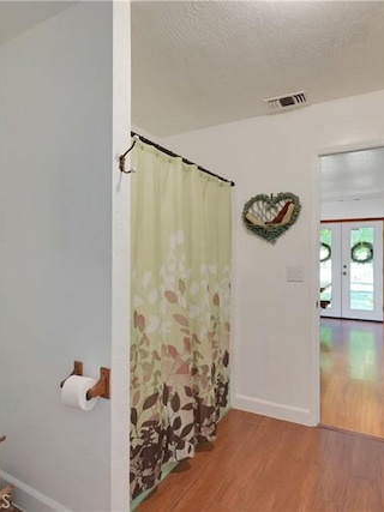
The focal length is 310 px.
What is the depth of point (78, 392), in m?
1.203
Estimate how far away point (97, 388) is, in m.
1.217
